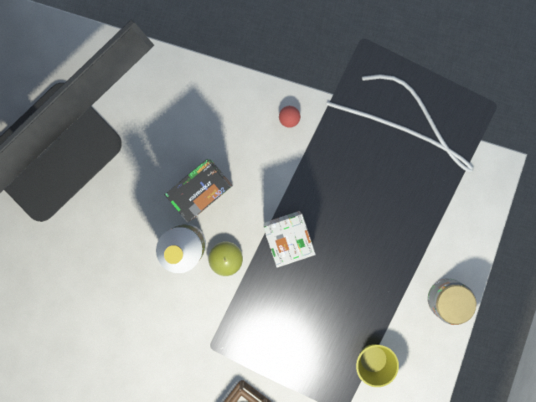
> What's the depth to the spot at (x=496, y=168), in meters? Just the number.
2.35
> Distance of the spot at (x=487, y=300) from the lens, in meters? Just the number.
2.97
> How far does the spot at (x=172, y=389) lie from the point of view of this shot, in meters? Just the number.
2.36
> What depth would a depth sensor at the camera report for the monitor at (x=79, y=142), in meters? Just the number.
2.34
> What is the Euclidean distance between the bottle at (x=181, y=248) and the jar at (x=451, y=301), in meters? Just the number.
0.50
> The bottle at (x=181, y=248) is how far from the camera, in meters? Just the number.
2.07
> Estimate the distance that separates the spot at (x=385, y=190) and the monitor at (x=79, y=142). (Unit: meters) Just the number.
0.56
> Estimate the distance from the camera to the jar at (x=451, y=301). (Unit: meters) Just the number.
2.24
